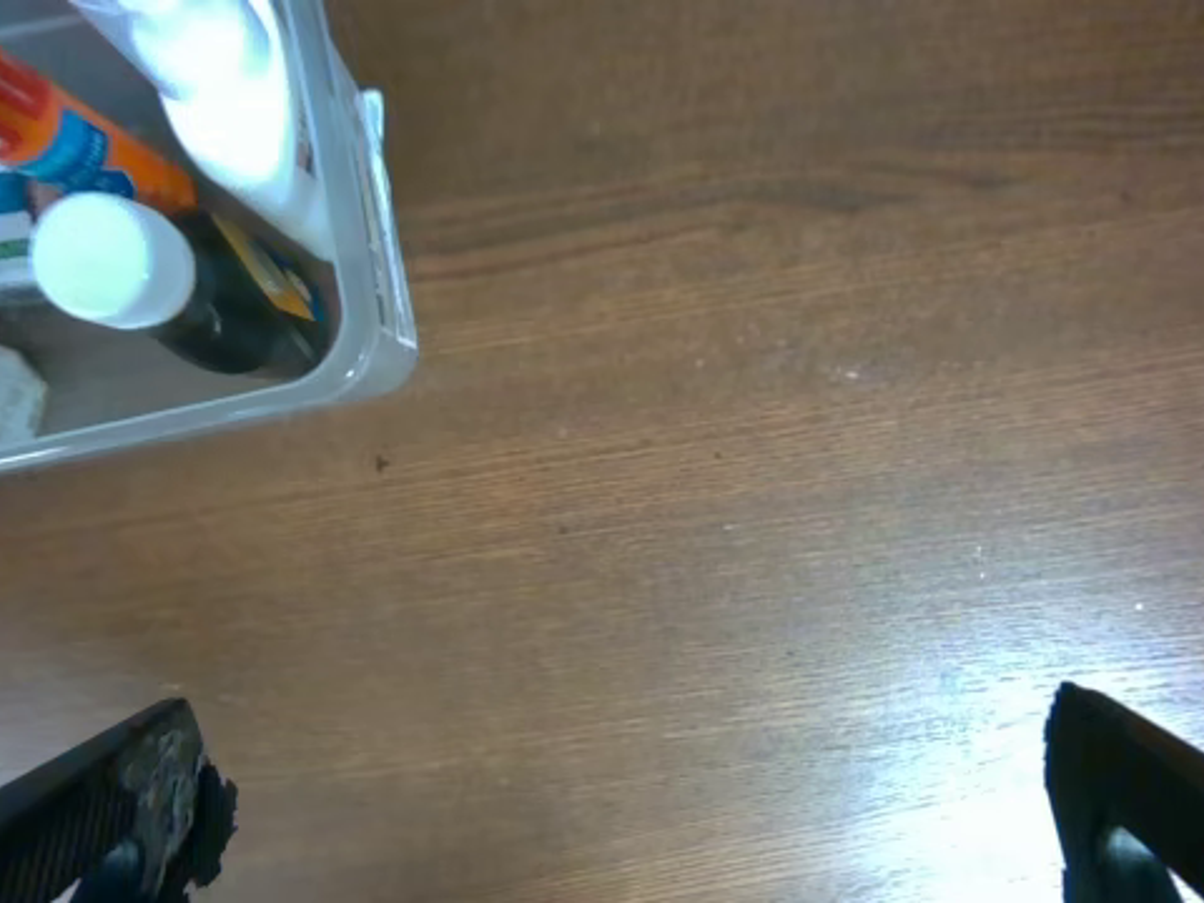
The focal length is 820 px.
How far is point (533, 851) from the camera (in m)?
0.30
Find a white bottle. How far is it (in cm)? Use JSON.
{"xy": [206, 46], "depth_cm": 18.1}
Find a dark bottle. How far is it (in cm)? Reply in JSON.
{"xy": [139, 272], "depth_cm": 18.6}
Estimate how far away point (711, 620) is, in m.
0.30
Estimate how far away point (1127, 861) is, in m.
0.08
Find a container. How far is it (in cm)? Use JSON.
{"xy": [89, 359], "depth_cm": 30.4}
